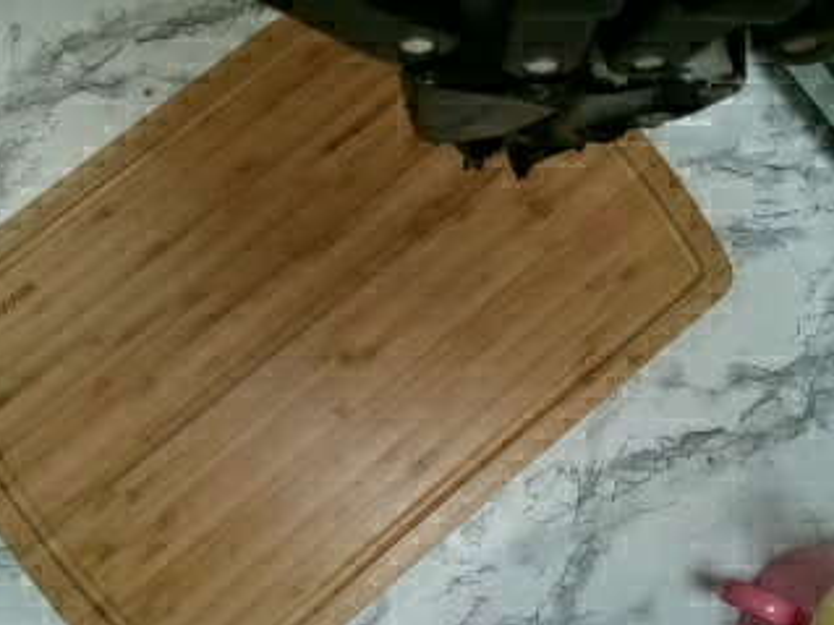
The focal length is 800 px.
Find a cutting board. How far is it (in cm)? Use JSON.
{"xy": [315, 341], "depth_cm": 45.4}
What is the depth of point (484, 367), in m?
0.454
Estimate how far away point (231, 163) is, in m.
0.472
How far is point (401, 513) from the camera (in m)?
0.443
